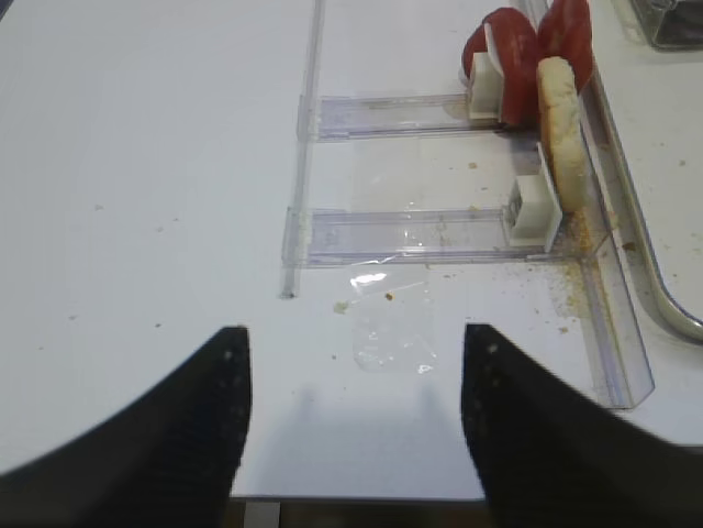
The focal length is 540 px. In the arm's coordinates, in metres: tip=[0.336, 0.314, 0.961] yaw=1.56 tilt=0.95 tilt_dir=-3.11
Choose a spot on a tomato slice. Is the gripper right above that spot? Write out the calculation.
Tomato slice: pixel (565, 26)
Where the gripper would land: (371, 480)
Error right in the image ≈ 0.129 m
Error up in the image ≈ 0.251 m
Image right, in the arm's axes = (cos(yaw), sin(yaw)) = (cos(1.56), sin(1.56)) = (0.011, 1.000)
Image up, in the arm's axes = (-sin(yaw), cos(yaw)) = (-1.000, 0.011)
Move = error right · image right + error up · image up = 0.129 · (0.011, 1.000) + 0.251 · (-1.000, 0.011) = (-0.250, 0.132) m
Goal = tip + move = (0.336, 0.314) + (-0.250, 0.132) = (0.086, 0.446) m
Distance to move = √((-0.250)² + 0.132²) = 0.283 m
Lined up (within 0.02 m)? 0.283 ≥ 0.02, so no
